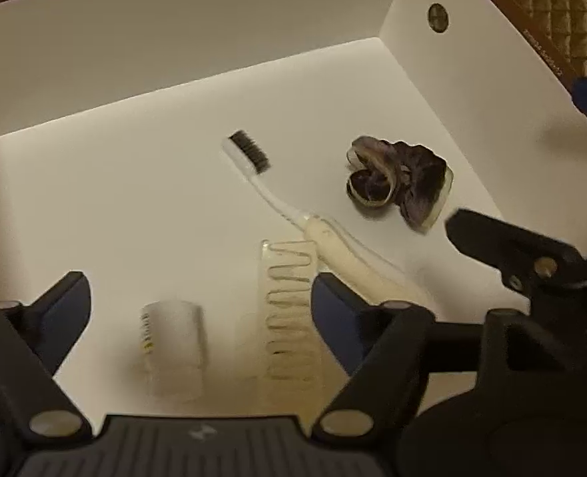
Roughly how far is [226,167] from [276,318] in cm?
11.3

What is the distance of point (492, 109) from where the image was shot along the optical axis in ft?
0.981

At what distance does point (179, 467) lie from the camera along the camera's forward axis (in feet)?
0.186

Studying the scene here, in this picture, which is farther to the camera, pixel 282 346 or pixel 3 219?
pixel 3 219

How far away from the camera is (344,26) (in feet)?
1.108

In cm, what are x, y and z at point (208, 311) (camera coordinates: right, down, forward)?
(-4.4, 3.9, 26.1)

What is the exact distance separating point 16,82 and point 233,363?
195 millimetres

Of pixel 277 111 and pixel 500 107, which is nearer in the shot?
pixel 500 107

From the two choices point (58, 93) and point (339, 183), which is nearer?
point (58, 93)

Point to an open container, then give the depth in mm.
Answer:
(146, 42), 261 mm

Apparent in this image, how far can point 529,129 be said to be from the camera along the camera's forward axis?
27.7cm

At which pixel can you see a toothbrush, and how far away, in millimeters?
[340,254], 278 millimeters

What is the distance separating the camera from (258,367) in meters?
0.255

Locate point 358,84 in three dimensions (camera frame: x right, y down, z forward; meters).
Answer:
(0.049, -0.109, 0.346)

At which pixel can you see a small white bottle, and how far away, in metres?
(173,342), 0.228 metres

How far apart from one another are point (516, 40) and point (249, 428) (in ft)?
0.897

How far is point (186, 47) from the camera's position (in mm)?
282

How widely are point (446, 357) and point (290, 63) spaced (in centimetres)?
28.6

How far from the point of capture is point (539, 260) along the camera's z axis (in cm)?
13.9

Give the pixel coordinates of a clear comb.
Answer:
[290, 315]

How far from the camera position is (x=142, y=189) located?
0.279 meters
